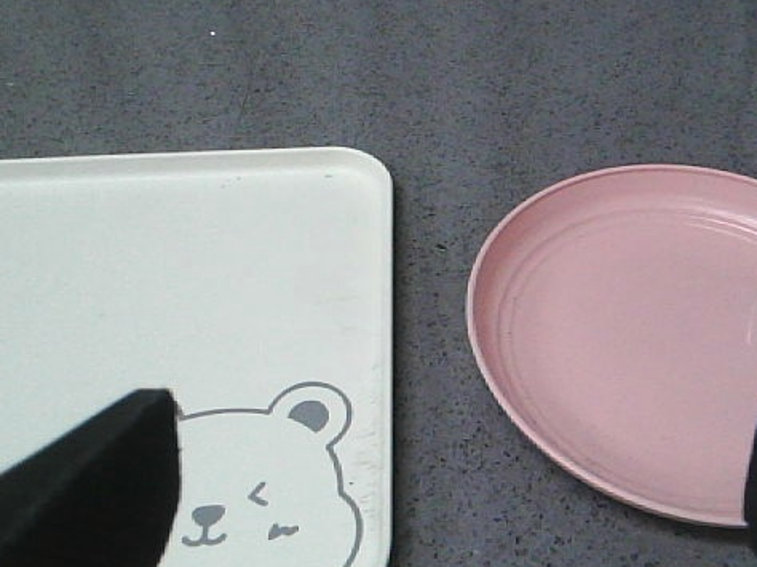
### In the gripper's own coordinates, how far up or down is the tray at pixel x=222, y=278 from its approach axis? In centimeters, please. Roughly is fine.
Down 8cm

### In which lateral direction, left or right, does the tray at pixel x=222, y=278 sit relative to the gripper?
Left

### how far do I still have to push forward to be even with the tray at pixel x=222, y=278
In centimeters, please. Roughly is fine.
Approx. 26cm

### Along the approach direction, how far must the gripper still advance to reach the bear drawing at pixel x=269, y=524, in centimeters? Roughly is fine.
Approx. 14cm

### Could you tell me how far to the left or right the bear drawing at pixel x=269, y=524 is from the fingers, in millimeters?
Left 76mm

